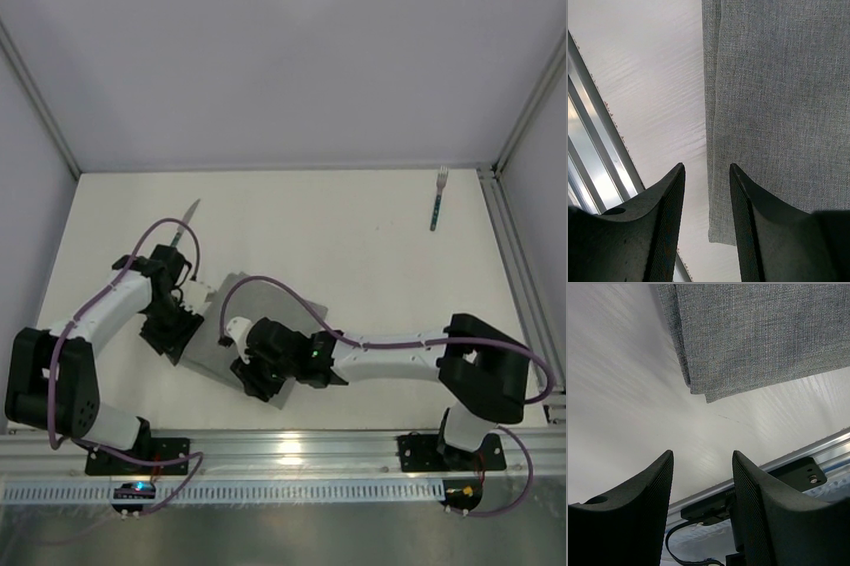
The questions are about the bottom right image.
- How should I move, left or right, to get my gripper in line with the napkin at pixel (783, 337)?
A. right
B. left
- A
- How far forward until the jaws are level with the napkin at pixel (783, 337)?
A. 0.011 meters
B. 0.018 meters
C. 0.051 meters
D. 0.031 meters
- C
